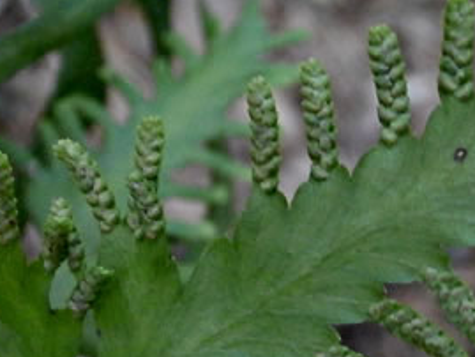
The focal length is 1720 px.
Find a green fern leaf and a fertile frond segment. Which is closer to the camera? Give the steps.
Green fern leaf: pixel (177, 110), depth ≈ 14.5 cm
Fertile frond segment: pixel (318, 119), depth ≈ 9.1 cm
Comparison: 9.1 < 14.5
Closer: fertile frond segment
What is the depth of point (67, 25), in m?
0.14
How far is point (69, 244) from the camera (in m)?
0.09
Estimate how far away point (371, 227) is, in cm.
9.3
